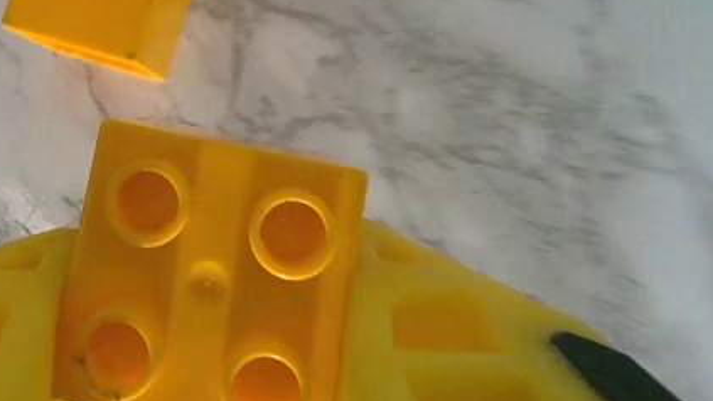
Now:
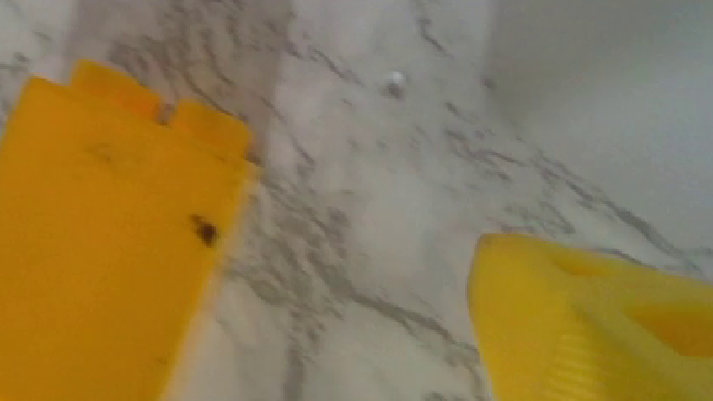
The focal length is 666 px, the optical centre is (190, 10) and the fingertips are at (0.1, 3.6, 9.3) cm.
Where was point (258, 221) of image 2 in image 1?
out of view
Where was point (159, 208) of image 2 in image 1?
out of view
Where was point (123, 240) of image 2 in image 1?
out of view
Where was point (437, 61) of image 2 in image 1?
out of view
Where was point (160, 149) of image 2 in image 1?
out of view
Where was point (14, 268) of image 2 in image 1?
out of view
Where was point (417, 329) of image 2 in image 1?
[311, 22]
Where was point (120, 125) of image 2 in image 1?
out of view
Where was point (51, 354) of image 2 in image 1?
[83, 9]
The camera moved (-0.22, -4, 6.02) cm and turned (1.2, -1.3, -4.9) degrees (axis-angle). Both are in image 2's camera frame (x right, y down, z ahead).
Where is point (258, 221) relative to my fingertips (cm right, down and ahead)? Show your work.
In image 1: out of view, so can't triangulate
Depth by eye ≈ 10.8 cm
Right of the camera = (x - centre x) * depth / focal length = (258 - 190) * 10.8 / 666 = 1.1 cm
Down from the camera = (y - centre y) * depth / focal length = (221 - 10) * 10.8 / 666 = 3.4 cm
From the fingertips = (right, down, depth) - fingertips = (1.1, 3.4, 10.8) - (0.1, 3.6, 9.3) = (1.0, -0.2, 1.5) cm
Between the fingers? maybe
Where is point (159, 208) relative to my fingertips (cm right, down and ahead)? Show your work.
In image 1: out of view, so can't triangulate
Depth by eye ≈ 8.1 cm
Right of the camera = (x - centre x) * depth / focal length = (159 - 190) * 8.1 / 666 = -0.4 cm
Down from the camera = (y - centre y) * depth / focal length = (208 - 10) * 8.1 / 666 = 2.4 cm
From the fingertips = (right, down, depth) - fingertips = (-0.4, 2.4, 8.1) - (0.1, 3.6, 9.3) = (-0.5, -1.2, -1.2) cm
Between the fingers? maybe
